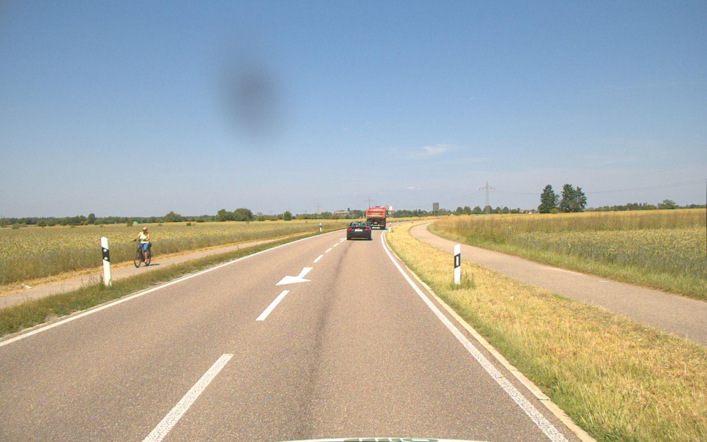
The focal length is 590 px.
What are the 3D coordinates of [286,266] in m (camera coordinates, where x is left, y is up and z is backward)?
(2.30, -1.47, -18.77)

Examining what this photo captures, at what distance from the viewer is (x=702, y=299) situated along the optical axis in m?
12.2

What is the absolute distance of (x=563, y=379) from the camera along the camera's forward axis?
5.60m

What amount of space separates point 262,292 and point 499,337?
5895mm

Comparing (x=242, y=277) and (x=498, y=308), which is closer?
(x=498, y=308)

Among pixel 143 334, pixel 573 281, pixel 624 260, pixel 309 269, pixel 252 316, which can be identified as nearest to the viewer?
pixel 143 334

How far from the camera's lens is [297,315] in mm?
9354

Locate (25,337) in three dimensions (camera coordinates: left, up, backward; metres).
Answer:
(4.23, -1.44, -7.52)

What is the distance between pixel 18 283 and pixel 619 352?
1962cm

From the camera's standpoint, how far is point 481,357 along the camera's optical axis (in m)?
6.68

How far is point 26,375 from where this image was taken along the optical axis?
5.70 metres

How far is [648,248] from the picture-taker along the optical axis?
21003mm

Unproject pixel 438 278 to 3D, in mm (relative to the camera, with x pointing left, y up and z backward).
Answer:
(-1913, -1401, -14404)

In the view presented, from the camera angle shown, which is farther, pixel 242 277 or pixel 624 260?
pixel 624 260

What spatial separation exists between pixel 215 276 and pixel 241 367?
31.3 ft

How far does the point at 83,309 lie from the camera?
1000 cm

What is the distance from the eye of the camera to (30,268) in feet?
69.5

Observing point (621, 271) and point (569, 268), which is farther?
point (569, 268)

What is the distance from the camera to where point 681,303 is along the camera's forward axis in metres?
11.7

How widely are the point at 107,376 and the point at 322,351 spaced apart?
2.29 m

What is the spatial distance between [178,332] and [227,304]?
2.64m

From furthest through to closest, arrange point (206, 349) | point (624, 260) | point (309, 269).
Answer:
1. point (624, 260)
2. point (309, 269)
3. point (206, 349)

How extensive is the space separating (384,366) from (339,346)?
1.05 meters
